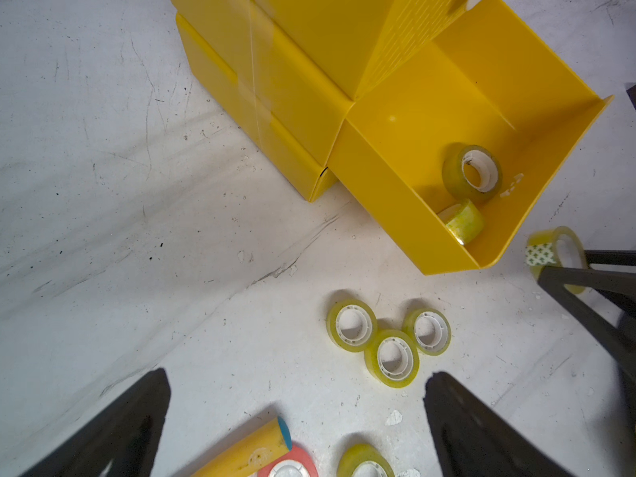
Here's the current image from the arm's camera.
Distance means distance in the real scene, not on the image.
Measured point to point, the spot at pixel (x=425, y=85) and the spot at pixel (x=280, y=400) are 12 inches apart.
The spot at pixel (x=425, y=85) appears at a camera distance of 10 inches.
Measured in 3D, the distance from the spot at pixel (x=265, y=79) to the spot at pixel (x=148, y=389) is 8 inches.
The spot at pixel (x=148, y=389) has a depth from the camera of 3 inches.
The image puts the spot at pixel (x=265, y=79) at a depth of 8 inches.
From where the picture was taken, the spot at pixel (x=208, y=372) is about 10 inches away.
